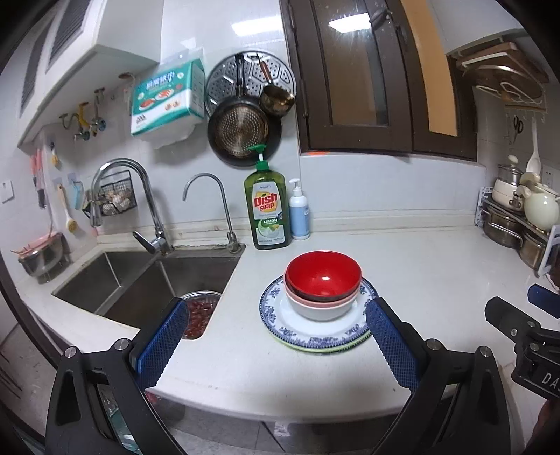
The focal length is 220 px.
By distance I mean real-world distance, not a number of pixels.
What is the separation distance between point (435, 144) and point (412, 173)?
0.585 feet

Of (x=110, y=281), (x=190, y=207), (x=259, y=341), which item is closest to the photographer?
(x=259, y=341)

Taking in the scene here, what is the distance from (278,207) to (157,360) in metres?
0.495

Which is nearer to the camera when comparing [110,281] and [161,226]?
[161,226]

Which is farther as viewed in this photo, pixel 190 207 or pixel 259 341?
pixel 190 207

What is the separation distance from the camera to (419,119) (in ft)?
1.724

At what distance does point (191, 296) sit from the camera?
2.129 feet

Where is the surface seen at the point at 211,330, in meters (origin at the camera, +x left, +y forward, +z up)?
(0.116, 0.340, -0.165)

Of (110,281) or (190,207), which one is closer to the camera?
(190,207)

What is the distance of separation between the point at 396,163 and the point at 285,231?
15.64 inches

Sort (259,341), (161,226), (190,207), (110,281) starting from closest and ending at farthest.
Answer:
(259,341) < (161,226) < (190,207) < (110,281)

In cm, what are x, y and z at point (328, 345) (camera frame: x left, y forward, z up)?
(-7.2, 26.8, -15.1)

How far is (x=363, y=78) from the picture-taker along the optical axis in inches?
19.36

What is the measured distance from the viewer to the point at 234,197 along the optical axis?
659mm

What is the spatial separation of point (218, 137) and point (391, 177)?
0.526 meters

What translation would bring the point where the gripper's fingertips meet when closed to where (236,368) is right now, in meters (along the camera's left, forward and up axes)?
(0.060, 0.138, -0.156)

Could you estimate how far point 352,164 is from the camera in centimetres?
57.6

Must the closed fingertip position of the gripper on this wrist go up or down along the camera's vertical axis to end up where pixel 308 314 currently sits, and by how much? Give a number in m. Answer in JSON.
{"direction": "down", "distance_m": 0.082}

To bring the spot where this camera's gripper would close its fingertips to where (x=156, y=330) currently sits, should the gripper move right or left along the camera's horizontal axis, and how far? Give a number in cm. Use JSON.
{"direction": "left", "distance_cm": 5.1}

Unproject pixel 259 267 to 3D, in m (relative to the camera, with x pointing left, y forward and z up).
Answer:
(0.045, 0.518, -0.075)

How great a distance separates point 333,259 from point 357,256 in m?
0.185

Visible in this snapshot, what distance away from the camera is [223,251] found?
25.34 inches

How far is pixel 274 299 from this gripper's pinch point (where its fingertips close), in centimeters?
25.7

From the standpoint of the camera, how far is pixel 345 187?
23.96 inches

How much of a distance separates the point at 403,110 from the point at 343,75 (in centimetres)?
21.5

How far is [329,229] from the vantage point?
65.5 centimetres

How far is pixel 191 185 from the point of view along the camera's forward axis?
65.7cm
